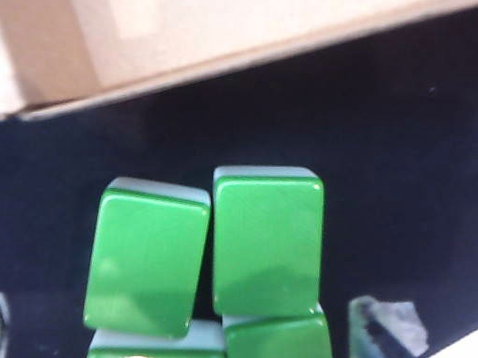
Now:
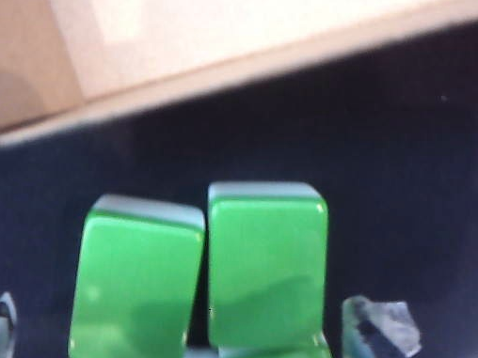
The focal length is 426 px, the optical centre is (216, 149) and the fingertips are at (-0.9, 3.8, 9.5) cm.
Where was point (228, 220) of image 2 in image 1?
[231, 197]
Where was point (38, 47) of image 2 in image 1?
[62, 39]
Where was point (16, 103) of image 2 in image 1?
[47, 86]
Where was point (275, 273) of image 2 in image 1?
[274, 248]
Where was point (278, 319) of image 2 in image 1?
[277, 289]
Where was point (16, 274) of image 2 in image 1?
[34, 252]
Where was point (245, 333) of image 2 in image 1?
[246, 301]
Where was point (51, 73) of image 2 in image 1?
[73, 63]
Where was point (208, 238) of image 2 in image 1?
[213, 215]
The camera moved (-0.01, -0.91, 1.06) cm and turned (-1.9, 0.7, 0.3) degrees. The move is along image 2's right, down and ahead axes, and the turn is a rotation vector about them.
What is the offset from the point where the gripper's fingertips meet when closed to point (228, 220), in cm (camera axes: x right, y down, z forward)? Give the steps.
Same point in image 1: (231, 197)
Lens distortion: small
Corrected for the turn = (231, 197) rotated by (1.9, -0.7, -0.3) degrees = (226, 183)
Shift in y = 183 - 220 = -37 px
Pixels from centre = 183 - 149 = 34 px
Depth = (focal length * move down - pixels from centre * move ahead) / shift = (426 * (-0.91) - 34 * 1.06) / (-37) = (-387.66 - 36.04) / (-37) = -423.7 / (-37) = 11.5 cm
Right of the camera = (x - centre x) * depth / focal length = (228 - 216) * 11.5 / 426 = 0.3 cm
Down from the camera = (y - centre y) * depth / focal length = (220 - 149) * 11.5 / 426 = 1.9 cm
Offset = (right, down, depth) - fingertips = (0.3, 1.9, 11.5) - (-0.9, 3.8, 9.5) = (1.2, -1.9, 2.0) cm
Between the fingers? no
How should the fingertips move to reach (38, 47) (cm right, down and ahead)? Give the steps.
Same point in image 1: (62, 39)
Lens distortion: small
Corrected for the turn = (62, 39) rotated by (1.9, -0.7, -0.3) degrees = (54, 24)
Shift in y = 24 - 47 = -23 px
Pixels from centre = 24 - 149 = -125 px
Depth = (focal length * move down - pixels from centre * move ahead) / shift = (426 * (-0.91) - (-125) * 1.06) / (-23) = (-387.66 - (-132.5)) / (-23) = -255.16 / (-23) = 11.1 cm
Right of the camera = (x - centre x) * depth / focal length = (38 - 216) * 11.1 / 426 = -4.6 cm
Down from the camera = (y - centre y) * depth / focal length = (47 - 149) * 11.1 / 426 = -2.7 cm
Offset = (right, down, depth) - fingertips = (-4.6, -2.7, 11.1) - (-0.9, 3.8, 9.5) = (-3.7, -6.5, 1.6) cm
Between the fingers? no
